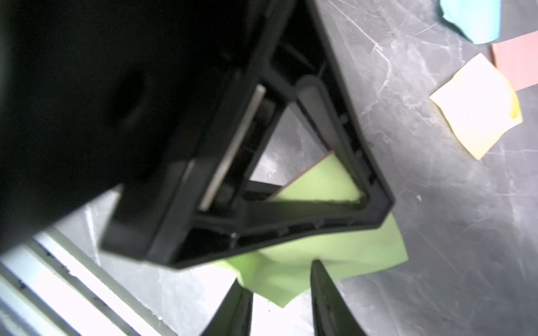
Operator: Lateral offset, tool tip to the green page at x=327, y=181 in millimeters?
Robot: right 19
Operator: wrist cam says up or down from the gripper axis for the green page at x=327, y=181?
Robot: up
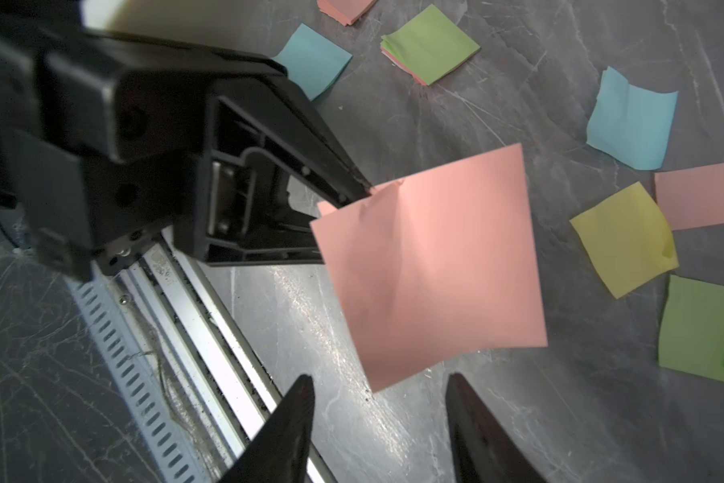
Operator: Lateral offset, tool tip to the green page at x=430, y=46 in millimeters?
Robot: right 62
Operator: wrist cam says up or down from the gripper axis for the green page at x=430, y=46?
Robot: up
